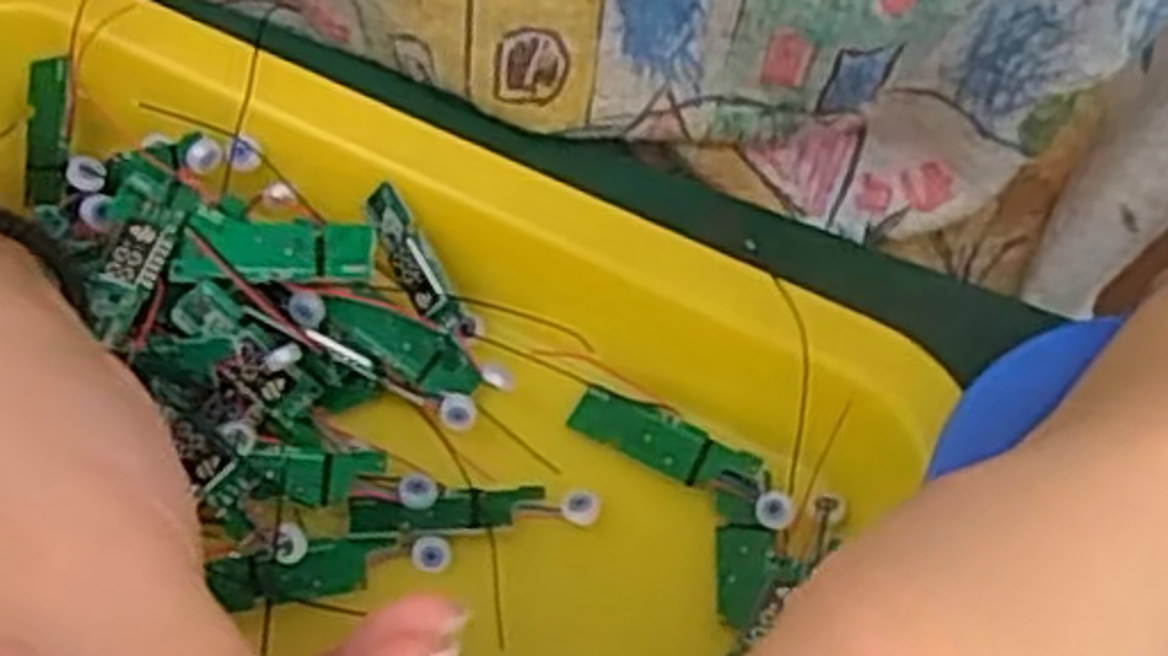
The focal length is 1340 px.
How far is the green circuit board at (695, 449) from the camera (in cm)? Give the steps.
Endpoints: (581, 392), (794, 520)
Real span ≈ 5.3 cm
Span in the image = √((794 − 581)² + (520 − 392)²) = 249 px
Depth = focal length × real span ÷ span in the image = 1340 × 5.3 ÷ 249 = 28.5 cm
